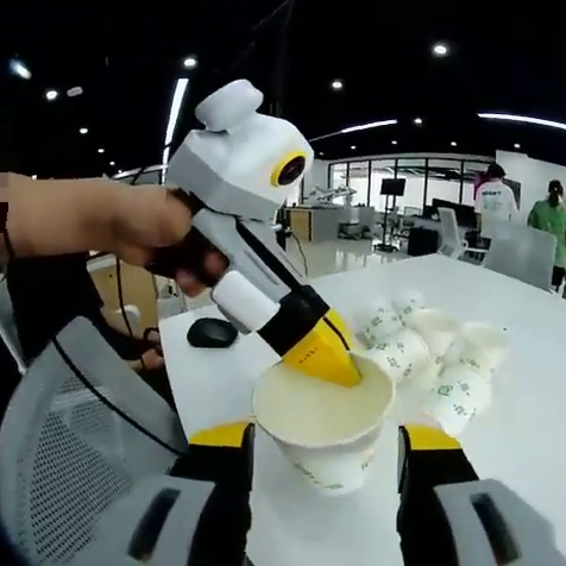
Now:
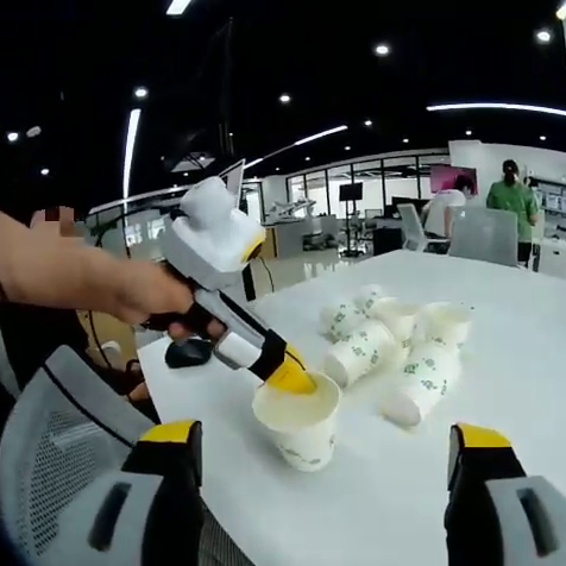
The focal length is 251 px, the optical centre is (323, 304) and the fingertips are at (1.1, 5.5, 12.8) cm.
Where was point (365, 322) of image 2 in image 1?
[402, 331]
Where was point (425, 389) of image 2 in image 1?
[456, 414]
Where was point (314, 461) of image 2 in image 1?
[334, 486]
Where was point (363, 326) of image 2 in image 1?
[400, 335]
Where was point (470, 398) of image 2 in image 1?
[493, 427]
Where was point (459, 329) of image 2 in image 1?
[494, 354]
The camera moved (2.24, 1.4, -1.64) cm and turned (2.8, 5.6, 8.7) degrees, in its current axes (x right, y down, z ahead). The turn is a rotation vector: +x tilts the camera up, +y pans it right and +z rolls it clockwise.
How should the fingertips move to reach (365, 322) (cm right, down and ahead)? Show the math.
Same point in image 1: (402, 331)
Lens distortion: too large to triangulate
Estimated depth: about 35.0 cm
Right of the camera = (x - centre x) * depth / focal length = (365 - 323) * 35.0 / 251 = 5.9 cm
Down from the camera = (y - centre y) * depth / focal length = (322 - 304) * 35.0 / 251 = 2.5 cm
From the fingertips = (right, down, depth) - fingertips = (5.9, 2.5, 35.0) - (1.1, 5.5, 12.8) = (4.8, -3.0, 22.2) cm
Is that point where the fingertips would close? no
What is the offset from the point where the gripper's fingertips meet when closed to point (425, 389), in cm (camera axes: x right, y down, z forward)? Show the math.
Same point in image 1: (456, 414)
Lens distortion: too large to triangulate
Estimated depth: about 23.3 cm
Right of the camera: about 10.5 cm
Down from the camera: about 8.7 cm
From the fingertips = (right, down, depth) - fingertips = (10.5, 8.7, 23.3) - (1.1, 5.5, 12.8) = (9.4, 3.2, 10.5) cm
Is that point where the fingertips would close? no
